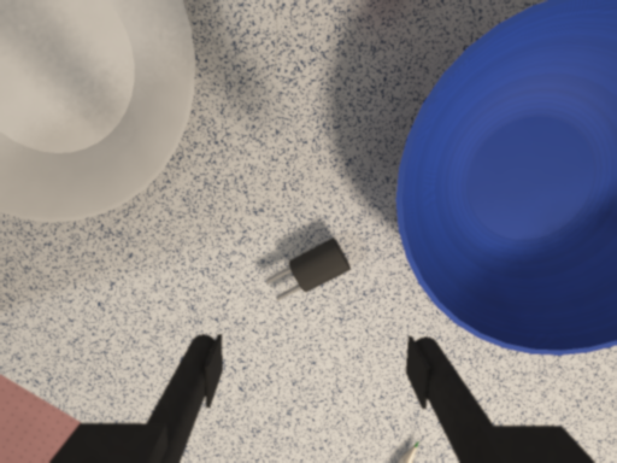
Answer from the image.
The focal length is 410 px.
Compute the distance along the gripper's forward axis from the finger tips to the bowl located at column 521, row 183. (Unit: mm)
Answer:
Approximately 96 millimetres.
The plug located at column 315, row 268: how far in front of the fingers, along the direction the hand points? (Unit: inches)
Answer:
Approximately 3.5 inches.
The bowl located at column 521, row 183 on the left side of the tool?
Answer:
No.
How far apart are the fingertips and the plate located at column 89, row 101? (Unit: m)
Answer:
Approximately 0.191 metres.
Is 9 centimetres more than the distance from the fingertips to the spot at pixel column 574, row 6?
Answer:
No.
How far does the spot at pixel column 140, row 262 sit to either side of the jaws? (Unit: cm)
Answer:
Left 10.7 centimetres.
